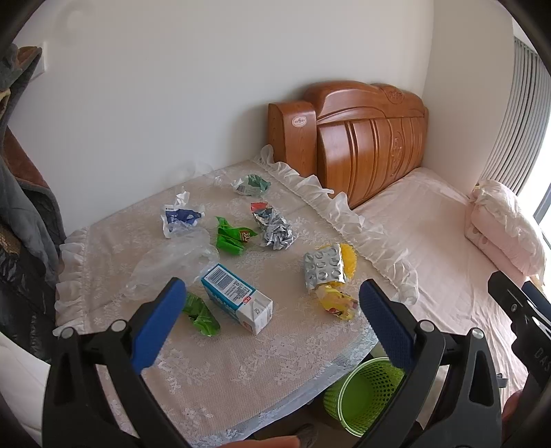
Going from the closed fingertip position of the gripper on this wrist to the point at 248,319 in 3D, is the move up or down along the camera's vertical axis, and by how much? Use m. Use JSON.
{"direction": "down", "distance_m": 0.090}

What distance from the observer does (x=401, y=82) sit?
897mm

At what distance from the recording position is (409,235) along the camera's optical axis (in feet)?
2.854

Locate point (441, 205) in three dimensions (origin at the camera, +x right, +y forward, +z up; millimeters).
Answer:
(1105, 1054, 127)

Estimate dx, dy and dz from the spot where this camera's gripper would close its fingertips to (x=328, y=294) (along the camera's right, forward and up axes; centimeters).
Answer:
(8.7, 17.5, -7.1)

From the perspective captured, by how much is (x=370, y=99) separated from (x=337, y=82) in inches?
8.00

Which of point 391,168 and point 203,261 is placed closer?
point 203,261

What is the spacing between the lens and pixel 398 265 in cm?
37.4

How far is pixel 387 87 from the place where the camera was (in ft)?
2.542

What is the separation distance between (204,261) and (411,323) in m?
0.289

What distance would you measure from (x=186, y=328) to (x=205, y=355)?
5.6 centimetres

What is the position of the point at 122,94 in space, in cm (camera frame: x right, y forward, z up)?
(-35.7, 34.0, 31.2)

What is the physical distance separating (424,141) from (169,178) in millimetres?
1674

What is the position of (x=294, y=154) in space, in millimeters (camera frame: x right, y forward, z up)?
(69, 630, 216)

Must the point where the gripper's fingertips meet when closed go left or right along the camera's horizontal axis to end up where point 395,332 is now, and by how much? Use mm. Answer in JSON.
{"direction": "right", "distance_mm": 52}

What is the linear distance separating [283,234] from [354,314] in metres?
0.197

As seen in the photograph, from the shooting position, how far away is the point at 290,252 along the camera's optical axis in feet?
1.359

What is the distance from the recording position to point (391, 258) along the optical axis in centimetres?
38.5

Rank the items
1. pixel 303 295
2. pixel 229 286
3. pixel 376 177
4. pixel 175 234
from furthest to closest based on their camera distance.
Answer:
pixel 376 177
pixel 175 234
pixel 303 295
pixel 229 286

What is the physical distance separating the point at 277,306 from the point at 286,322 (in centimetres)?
3.2

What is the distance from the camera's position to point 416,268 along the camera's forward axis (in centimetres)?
73.8

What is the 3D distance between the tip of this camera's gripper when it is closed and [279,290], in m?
0.238

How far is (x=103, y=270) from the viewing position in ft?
1.164

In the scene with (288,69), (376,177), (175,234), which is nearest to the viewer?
(175,234)

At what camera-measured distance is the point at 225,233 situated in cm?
40.0

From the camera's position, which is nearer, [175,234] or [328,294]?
[328,294]

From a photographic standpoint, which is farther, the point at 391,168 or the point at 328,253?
the point at 391,168
